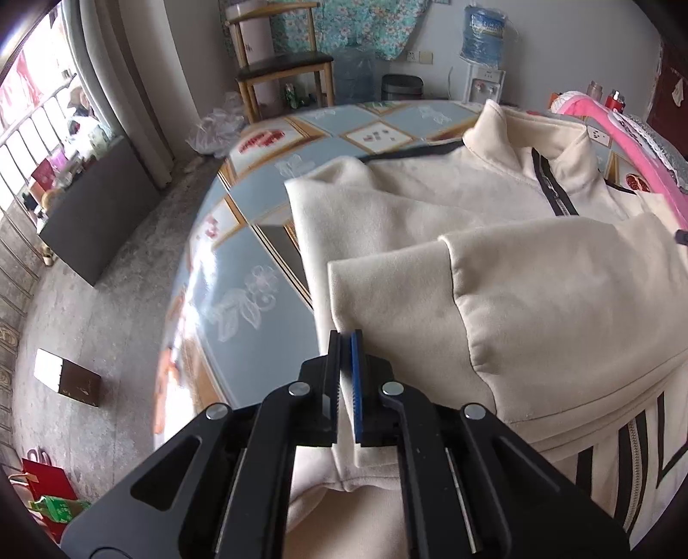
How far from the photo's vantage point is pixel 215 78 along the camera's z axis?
1032 millimetres

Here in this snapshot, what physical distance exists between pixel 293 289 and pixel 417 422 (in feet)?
0.402

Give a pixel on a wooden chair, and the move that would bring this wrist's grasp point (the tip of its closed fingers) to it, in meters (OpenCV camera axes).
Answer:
(280, 65), offset (-0.270, -0.896, 0.684)

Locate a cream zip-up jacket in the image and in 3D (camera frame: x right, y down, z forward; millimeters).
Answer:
(495, 241), at (93, -20, 146)

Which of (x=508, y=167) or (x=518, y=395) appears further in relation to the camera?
(x=508, y=167)

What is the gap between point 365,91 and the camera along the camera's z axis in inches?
51.16

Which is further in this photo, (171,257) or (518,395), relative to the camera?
(171,257)

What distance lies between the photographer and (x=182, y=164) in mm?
1176

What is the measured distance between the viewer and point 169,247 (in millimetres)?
851

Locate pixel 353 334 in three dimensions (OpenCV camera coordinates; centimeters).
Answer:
(0.4, 2.7, 11.6)

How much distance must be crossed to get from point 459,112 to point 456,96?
4.819ft

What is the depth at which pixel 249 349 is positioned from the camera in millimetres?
147

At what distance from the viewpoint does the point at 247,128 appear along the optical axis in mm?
330

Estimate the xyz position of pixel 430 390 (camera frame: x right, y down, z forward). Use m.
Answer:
(0.040, 0.056, 0.112)

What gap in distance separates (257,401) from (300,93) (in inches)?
69.13

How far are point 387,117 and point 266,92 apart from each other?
136.9 cm

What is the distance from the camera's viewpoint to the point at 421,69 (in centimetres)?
128.0

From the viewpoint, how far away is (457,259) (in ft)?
0.457

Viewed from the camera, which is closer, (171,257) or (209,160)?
(171,257)

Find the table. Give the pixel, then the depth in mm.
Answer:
(258, 207), 216 mm

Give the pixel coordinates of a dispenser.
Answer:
[484,56]
